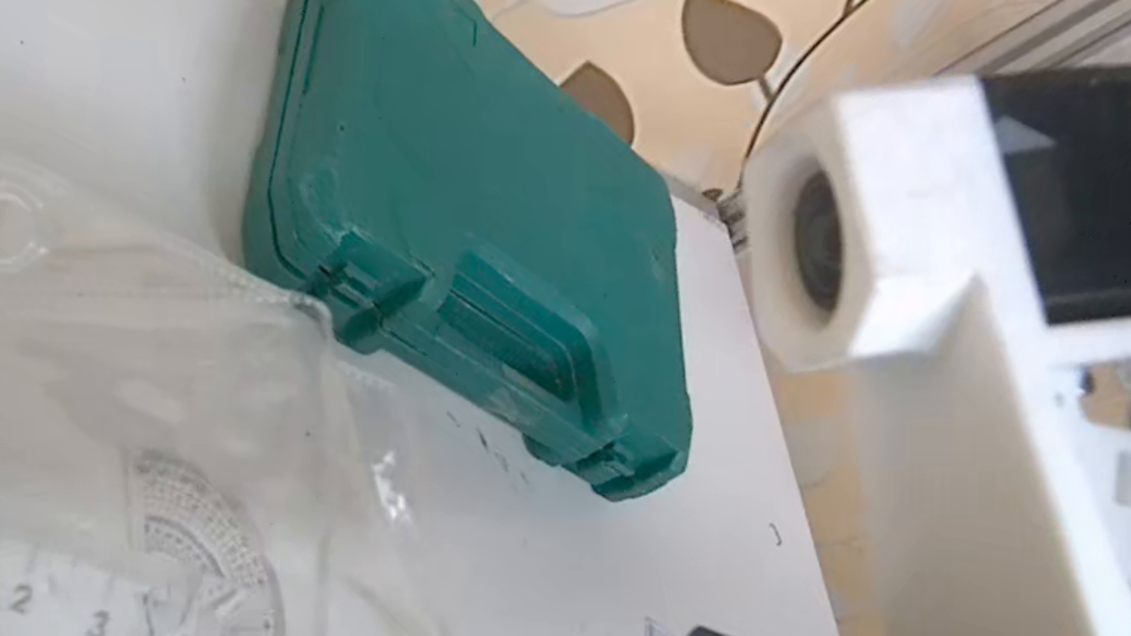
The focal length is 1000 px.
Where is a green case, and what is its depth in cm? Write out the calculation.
Position in the image: (462, 213)
Edges: (280, 58), (689, 436)
Size in the image = sqrt((689 - 280)^2 + (436 - 58)^2) = 557 px
Physical size ≈ 25.4 cm
Distance = focal length * physical size / size in the image = 1000 * 25.4 / 557 = 45.6 cm
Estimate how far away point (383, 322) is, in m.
0.40
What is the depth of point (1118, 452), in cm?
12.3
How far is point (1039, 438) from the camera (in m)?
0.12
